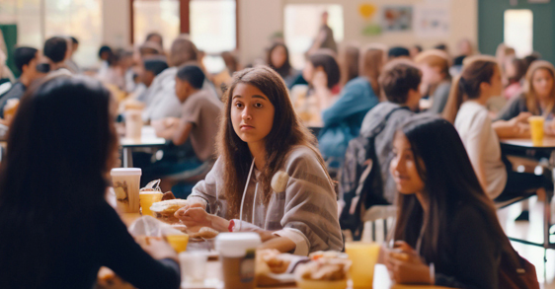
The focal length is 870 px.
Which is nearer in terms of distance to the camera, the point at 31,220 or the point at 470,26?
the point at 31,220

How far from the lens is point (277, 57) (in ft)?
30.7

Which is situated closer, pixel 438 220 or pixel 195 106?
pixel 438 220

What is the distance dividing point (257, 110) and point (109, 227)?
1.07 m

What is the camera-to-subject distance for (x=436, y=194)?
2.24 meters

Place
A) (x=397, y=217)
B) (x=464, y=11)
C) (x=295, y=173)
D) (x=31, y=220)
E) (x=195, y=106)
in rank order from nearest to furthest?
(x=31, y=220)
(x=397, y=217)
(x=295, y=173)
(x=195, y=106)
(x=464, y=11)

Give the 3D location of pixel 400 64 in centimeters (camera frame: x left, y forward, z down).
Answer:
(-75, 526, -49)

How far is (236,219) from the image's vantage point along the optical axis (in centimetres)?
295

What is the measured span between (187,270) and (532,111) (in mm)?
4515

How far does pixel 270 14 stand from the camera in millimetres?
14686

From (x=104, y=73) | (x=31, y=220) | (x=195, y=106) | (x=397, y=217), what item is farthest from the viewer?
(x=104, y=73)

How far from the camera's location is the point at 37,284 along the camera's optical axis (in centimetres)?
193

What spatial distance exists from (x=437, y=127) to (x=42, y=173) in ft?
3.23

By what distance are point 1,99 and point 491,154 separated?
407 cm

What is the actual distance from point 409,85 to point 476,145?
549 mm

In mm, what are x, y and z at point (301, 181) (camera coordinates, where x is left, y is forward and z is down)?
(-80, 2854, 123)

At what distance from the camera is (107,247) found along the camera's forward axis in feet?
6.54

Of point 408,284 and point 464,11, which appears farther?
point 464,11

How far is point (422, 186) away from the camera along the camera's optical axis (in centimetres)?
229

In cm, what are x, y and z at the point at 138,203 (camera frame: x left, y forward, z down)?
(51, 332, 22)

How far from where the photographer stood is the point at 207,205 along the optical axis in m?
3.25

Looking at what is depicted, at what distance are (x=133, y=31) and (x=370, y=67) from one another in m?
8.95

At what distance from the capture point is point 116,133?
6.72 ft
